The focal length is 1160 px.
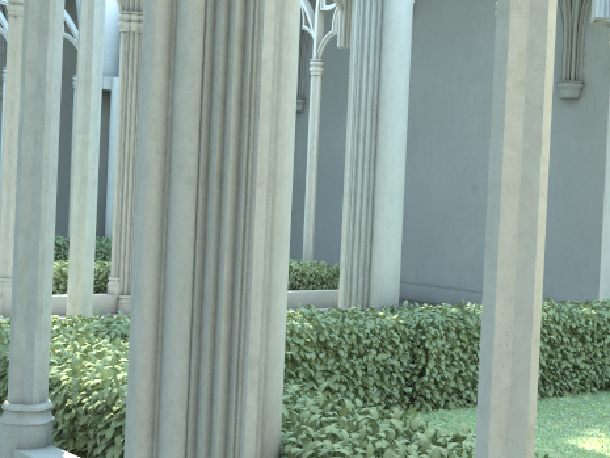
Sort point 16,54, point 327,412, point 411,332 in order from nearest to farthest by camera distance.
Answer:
1. point 327,412
2. point 411,332
3. point 16,54

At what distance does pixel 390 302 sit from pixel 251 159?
6593 mm

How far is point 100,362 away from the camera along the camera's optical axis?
6.63 meters

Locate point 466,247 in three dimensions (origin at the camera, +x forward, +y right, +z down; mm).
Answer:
(21461, 2999, 343)

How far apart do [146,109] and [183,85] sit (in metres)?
0.17

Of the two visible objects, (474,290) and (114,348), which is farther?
(474,290)

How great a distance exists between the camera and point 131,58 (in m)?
14.6

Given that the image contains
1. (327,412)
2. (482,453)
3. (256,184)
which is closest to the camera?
(482,453)

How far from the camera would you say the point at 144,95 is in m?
4.45

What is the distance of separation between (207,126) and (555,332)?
24.1ft

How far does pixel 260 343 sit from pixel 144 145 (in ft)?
2.83

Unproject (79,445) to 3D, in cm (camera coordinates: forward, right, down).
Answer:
(633, -119, 115)

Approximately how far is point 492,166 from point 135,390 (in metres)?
1.85

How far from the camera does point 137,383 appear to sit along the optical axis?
4.47 metres

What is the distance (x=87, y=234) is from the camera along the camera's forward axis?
930 cm

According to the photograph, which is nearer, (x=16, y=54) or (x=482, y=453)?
(x=482, y=453)

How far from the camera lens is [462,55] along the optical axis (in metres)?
21.7

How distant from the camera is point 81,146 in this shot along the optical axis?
9295mm

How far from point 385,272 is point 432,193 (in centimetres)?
1164

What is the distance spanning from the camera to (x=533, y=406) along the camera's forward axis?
325cm

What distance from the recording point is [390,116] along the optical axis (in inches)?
424

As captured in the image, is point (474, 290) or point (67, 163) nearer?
point (474, 290)

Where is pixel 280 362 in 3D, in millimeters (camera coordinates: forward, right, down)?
(4734, -98, 541)
